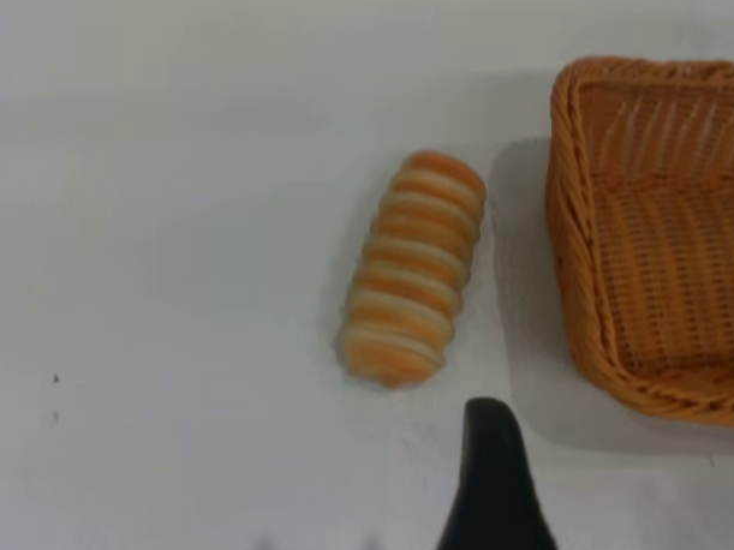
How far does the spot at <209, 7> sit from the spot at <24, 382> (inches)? approx. 10.8 inches
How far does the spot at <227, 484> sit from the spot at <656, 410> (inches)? approx. 8.7 inches
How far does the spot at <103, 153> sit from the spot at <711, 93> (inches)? approx. 14.4 inches
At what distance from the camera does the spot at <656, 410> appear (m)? approx. 0.352 meters
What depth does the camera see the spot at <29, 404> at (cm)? approx. 39.4 centimeters
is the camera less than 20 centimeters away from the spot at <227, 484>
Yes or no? no
